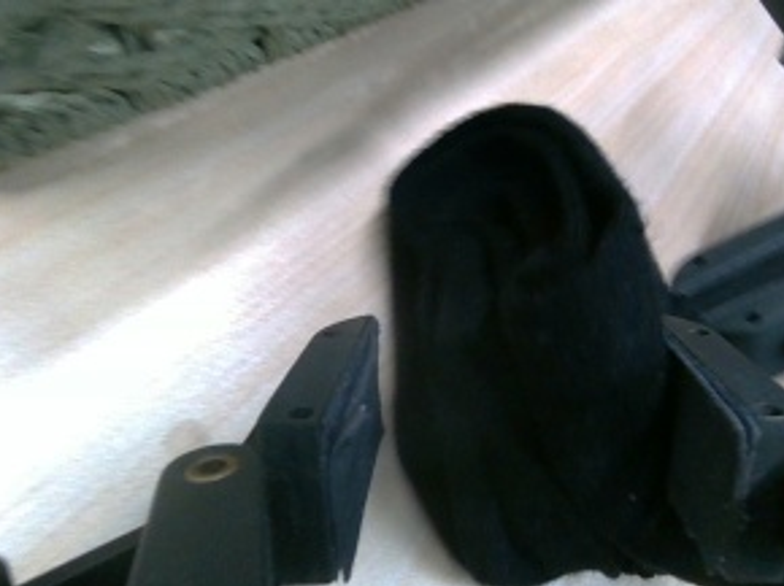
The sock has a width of 4.5 centimetres.
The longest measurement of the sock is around 8.5 centimetres.
